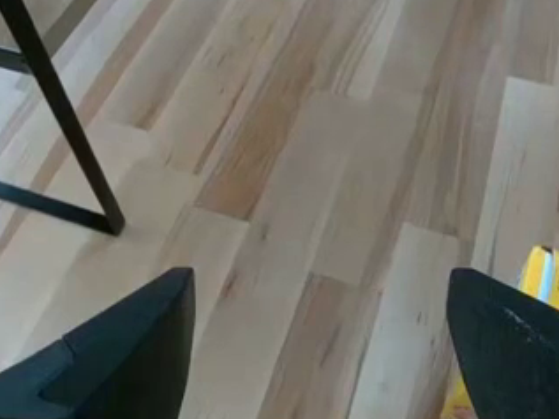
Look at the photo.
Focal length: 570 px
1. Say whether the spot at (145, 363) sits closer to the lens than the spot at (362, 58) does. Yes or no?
yes
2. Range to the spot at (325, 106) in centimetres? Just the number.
40.2
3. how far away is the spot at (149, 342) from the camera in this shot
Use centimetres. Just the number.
7.8
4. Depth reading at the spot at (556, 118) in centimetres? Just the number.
39.3
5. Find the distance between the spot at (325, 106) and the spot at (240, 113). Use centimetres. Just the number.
6.0
